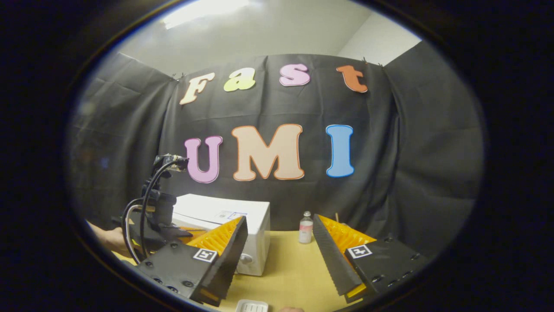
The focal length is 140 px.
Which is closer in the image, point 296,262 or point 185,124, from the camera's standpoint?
point 296,262

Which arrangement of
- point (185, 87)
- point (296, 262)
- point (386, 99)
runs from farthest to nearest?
point (185, 87) → point (386, 99) → point (296, 262)

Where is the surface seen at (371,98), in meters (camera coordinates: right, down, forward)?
(0.578, -0.428, 0.640)

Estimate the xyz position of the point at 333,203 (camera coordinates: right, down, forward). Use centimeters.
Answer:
(28.0, 25.1, 62.7)

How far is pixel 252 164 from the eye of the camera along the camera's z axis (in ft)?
2.169

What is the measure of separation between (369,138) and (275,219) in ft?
2.271

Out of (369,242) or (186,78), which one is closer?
(369,242)

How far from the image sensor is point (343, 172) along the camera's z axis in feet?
2.061

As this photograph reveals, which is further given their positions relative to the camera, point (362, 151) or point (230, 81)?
point (230, 81)

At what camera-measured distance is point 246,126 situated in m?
0.686

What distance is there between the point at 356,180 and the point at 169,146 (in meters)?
1.183

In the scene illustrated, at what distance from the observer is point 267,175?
0.652 m

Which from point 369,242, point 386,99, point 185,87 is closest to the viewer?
point 369,242

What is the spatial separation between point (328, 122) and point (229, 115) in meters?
0.540

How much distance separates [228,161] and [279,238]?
50.5 cm

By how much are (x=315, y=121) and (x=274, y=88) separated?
325 mm

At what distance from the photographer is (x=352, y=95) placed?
65.6 centimetres

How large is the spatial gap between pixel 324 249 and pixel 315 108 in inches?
28.24

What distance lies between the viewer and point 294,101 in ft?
2.243

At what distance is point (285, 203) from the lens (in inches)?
25.08

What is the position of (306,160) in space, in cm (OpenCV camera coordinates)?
(13.2, 0.8, 64.8)

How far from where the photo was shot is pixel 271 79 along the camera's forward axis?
714 millimetres

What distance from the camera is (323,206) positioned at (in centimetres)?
63.0
